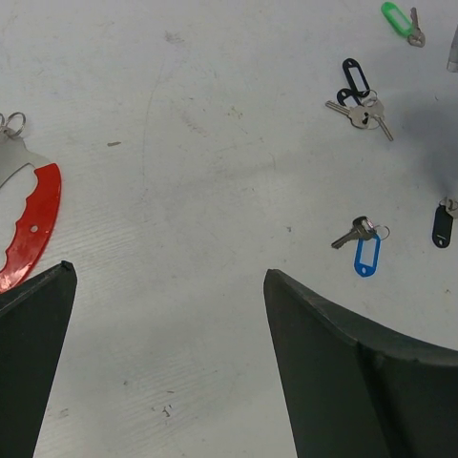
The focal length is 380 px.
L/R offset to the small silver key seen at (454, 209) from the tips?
Right by 30 cm.

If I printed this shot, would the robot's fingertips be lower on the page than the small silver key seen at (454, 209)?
Yes.

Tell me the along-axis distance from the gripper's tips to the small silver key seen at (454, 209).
20 cm.

